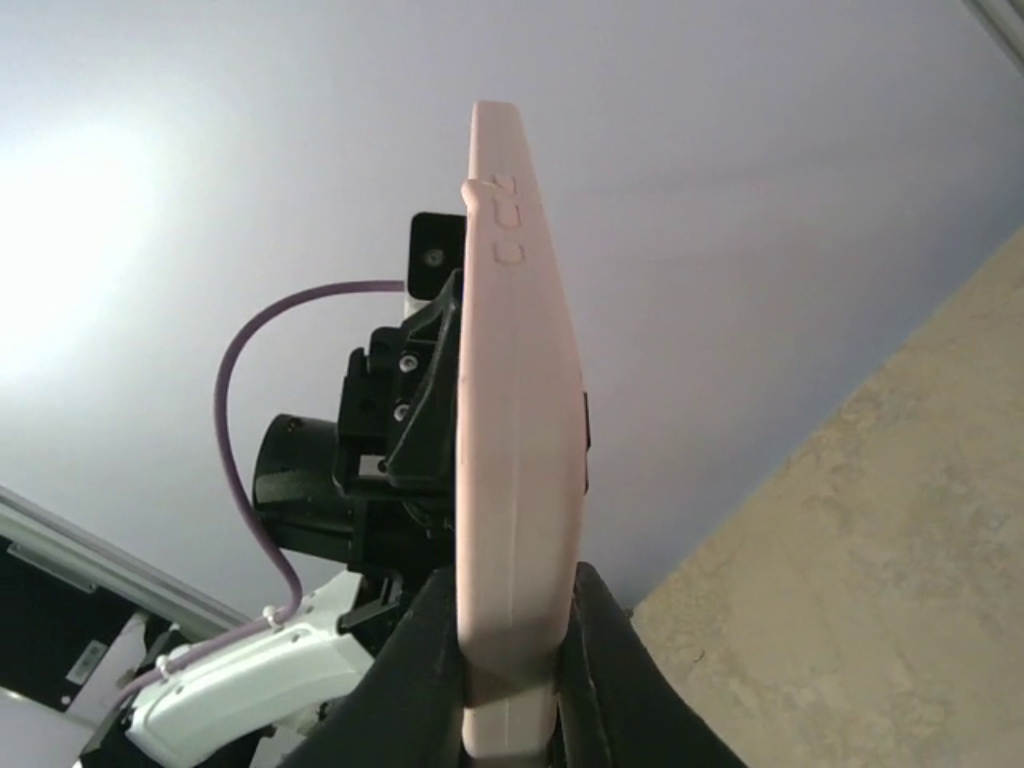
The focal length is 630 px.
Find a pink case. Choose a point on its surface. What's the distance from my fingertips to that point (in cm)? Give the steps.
Where the fingertips would meet: pixel (516, 598), depth ≈ 9.6 cm
Pink case: pixel (520, 455), depth ≈ 6.4 cm
Ahead = object depth − fingertip depth = 6.4 − 9.6 = -3.2 cm
Right of the fingertips ≈ 0.0 cm
Down from the fingertips ≈ -2.6 cm
Straight-line distance = √(ahead² + right² + down²) = √((-3.2)² + 0.0² + (-2.6)²) = 4.1 cm
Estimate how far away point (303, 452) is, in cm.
31.3
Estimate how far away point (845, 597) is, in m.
0.518
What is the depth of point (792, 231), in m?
0.635
